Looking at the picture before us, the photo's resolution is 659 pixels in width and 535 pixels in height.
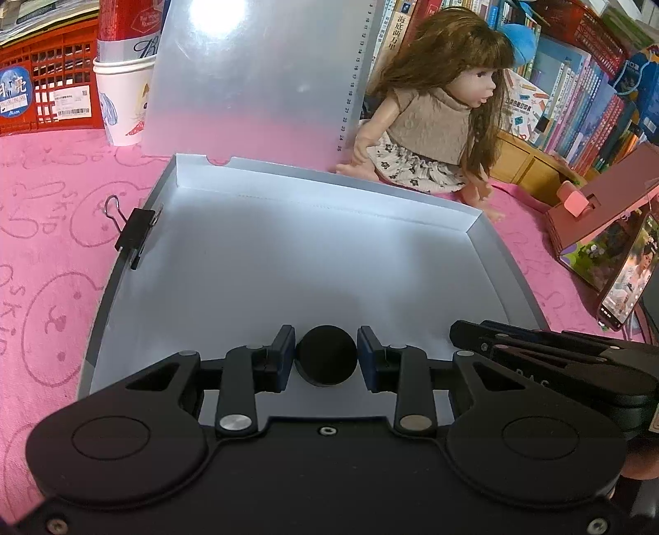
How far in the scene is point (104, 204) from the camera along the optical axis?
0.201 metres

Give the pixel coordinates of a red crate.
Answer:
[45, 95]

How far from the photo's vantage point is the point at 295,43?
0.256 m

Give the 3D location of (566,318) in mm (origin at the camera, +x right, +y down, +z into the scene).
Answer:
(281, 71, 277)

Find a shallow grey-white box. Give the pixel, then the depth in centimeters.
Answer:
[288,255], 21.6 centimeters

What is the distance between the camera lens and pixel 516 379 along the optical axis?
0.072 meters

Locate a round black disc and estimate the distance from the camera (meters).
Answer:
(326, 358), 0.163 meters

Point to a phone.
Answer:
(628, 276)

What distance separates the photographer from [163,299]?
0.537ft

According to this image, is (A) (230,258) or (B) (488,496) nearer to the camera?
(B) (488,496)

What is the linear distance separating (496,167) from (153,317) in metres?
0.509

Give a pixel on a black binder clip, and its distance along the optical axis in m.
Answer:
(134,233), 0.153 m

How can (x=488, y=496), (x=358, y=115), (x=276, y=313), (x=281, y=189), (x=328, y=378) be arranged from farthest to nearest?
1. (x=358, y=115)
2. (x=281, y=189)
3. (x=276, y=313)
4. (x=328, y=378)
5. (x=488, y=496)

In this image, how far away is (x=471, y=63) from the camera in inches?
9.11

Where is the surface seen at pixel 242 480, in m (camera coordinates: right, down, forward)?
(-0.015, 0.039, 0.043)

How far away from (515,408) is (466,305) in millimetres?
193

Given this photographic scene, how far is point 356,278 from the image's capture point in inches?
8.71

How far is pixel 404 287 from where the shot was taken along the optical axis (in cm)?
22.9

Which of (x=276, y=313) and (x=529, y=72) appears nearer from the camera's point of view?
(x=276, y=313)

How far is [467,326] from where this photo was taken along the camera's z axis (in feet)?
0.612

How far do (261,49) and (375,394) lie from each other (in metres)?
0.315

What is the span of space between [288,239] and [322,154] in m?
0.132
